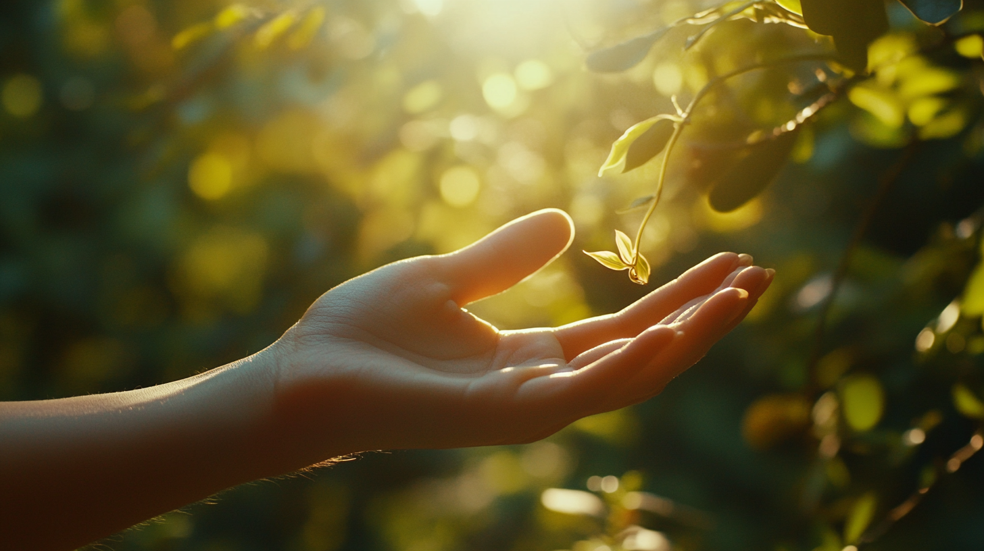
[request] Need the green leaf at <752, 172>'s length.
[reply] 4.4 cm or so.
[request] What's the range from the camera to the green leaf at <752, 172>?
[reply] It's 30.9 cm away.
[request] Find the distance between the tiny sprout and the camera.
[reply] The tiny sprout sits about 27.4 cm away.
